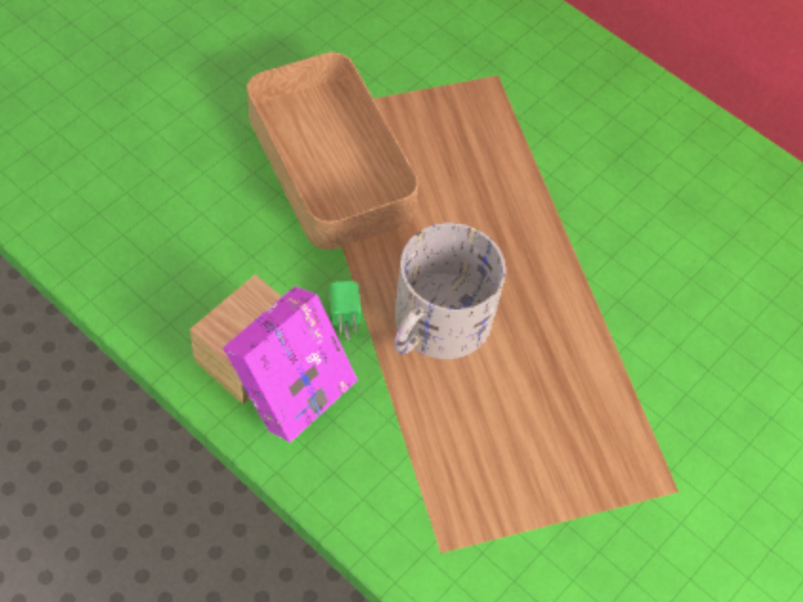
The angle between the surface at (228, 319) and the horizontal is 0 degrees.
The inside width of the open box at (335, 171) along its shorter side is 107 mm.
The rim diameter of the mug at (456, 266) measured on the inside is 86 mm.
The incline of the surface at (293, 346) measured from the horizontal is 58 degrees.
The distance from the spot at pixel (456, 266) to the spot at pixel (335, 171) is 165 mm.
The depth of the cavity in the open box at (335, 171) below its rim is 43 mm.
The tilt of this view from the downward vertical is 32 degrees.
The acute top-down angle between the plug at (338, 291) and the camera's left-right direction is 84 degrees.
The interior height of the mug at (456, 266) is 78 mm.
